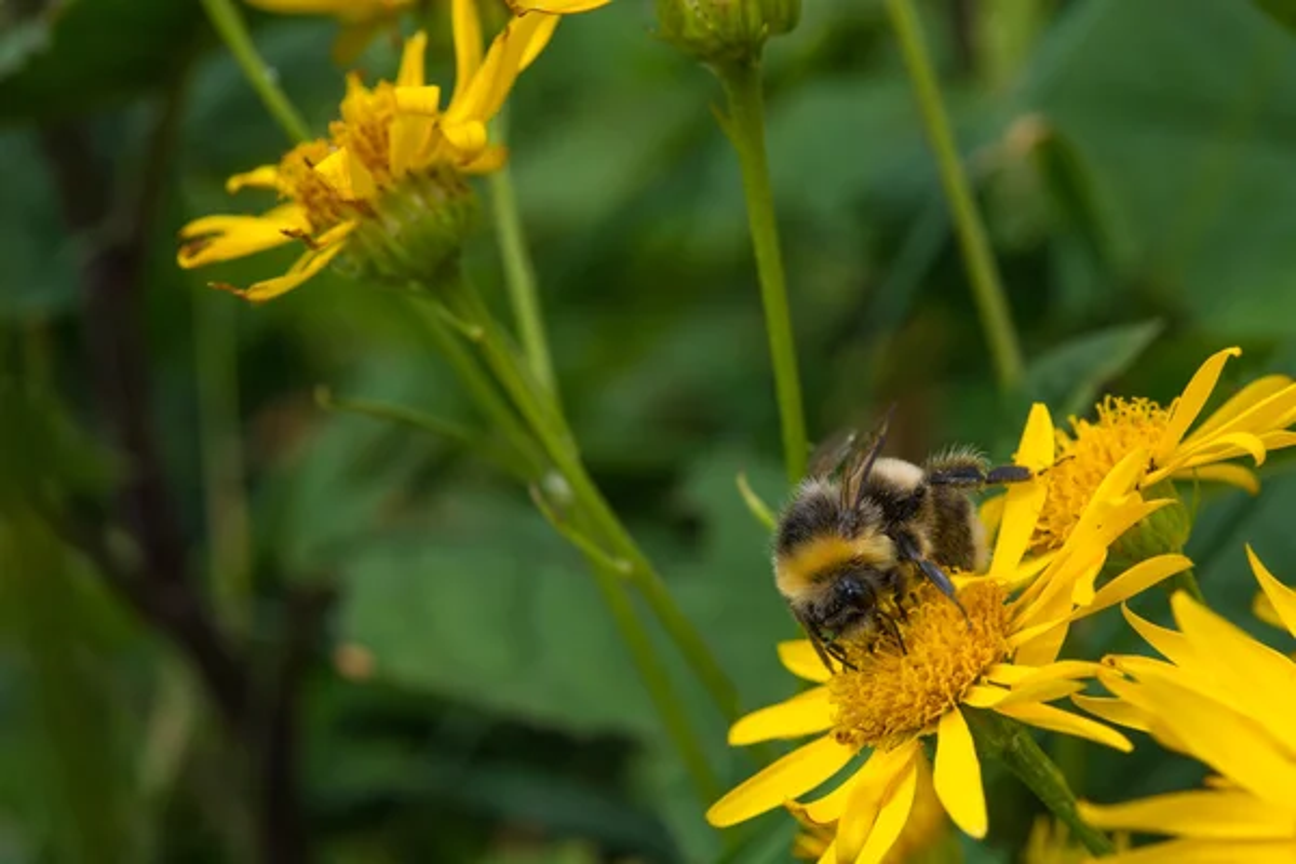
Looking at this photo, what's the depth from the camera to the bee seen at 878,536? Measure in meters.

around 0.156 m

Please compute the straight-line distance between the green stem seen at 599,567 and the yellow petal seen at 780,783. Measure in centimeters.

around 2.7 cm

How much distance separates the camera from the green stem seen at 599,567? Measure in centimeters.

around 17.0 cm

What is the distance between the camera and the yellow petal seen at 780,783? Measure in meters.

around 0.148 m

